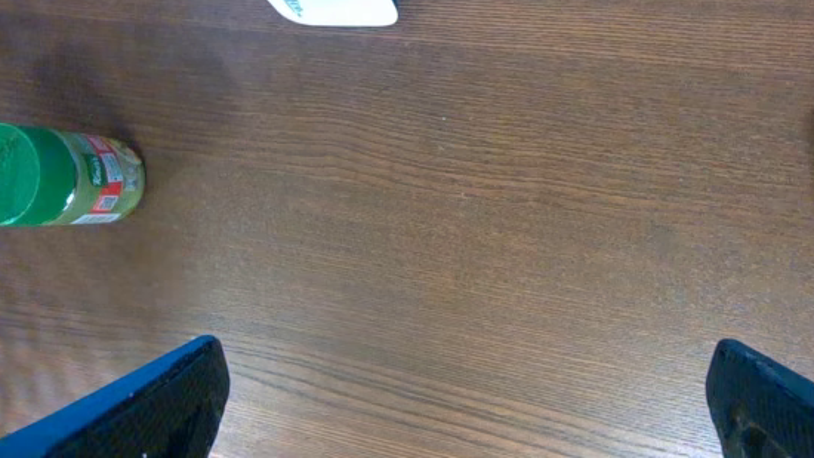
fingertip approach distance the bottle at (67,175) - 216 millimeters
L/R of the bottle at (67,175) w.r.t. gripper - Left
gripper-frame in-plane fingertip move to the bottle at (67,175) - 263 millimeters to the left, then 51 millimeters down
